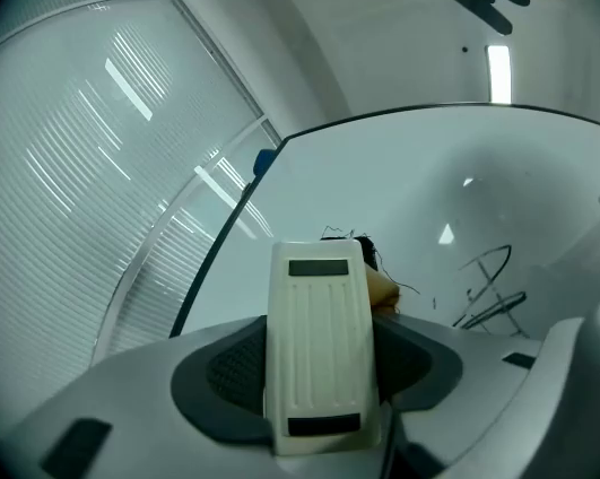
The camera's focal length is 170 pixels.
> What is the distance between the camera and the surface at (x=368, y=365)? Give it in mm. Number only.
64
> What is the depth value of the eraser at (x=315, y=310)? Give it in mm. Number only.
76
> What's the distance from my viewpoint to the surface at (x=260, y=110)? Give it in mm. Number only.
936
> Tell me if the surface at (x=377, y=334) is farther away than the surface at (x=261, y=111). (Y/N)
N.
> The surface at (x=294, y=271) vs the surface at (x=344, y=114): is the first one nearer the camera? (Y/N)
Y.
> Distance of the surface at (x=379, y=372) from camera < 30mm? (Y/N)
N.
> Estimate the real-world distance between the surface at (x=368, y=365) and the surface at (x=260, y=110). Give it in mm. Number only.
1283
